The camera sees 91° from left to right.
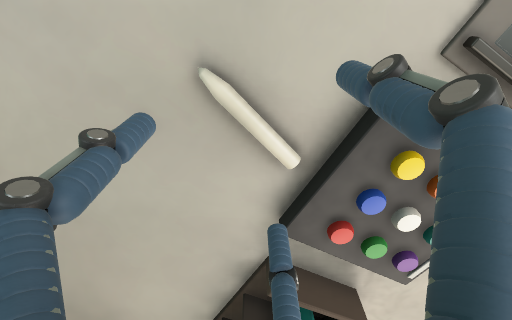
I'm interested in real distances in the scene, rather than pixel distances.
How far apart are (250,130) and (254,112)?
1.5cm

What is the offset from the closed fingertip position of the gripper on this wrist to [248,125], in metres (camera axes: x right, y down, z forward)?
(-0.006, -0.023, 0.039)

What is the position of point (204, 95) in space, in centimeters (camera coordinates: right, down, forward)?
(-4.3, -5.3, 20.9)

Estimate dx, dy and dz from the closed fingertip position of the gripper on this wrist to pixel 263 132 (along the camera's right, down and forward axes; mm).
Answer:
(6, -18, 42)

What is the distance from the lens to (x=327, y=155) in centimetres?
23.9

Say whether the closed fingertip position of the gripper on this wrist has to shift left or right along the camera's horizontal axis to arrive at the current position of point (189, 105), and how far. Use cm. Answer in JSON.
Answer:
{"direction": "left", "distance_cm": 5.6}

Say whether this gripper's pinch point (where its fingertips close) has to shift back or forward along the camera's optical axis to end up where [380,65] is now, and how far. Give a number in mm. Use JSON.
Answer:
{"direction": "back", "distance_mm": 64}

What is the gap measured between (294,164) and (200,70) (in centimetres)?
11.0

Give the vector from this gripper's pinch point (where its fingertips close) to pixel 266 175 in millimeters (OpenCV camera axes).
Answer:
(10, 21, 83)

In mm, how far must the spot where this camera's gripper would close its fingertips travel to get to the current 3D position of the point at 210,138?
76

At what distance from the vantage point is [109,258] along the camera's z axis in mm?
309

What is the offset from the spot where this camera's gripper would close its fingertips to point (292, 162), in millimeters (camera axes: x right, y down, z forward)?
(32, 7, 57)

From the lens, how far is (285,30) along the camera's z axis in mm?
186

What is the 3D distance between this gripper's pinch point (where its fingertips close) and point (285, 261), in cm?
7.5

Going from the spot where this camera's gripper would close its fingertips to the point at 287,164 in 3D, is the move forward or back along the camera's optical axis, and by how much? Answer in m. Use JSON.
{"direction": "forward", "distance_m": 0.059}

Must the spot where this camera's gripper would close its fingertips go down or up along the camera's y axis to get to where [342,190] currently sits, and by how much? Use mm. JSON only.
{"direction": "down", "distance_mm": 33}

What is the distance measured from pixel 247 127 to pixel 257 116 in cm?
1.2

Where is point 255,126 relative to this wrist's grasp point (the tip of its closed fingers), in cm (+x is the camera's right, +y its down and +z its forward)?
(0.0, -2.2, 3.9)

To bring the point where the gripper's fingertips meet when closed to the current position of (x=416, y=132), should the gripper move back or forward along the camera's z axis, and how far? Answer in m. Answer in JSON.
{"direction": "back", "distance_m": 0.093}

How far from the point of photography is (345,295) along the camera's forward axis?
32.1cm
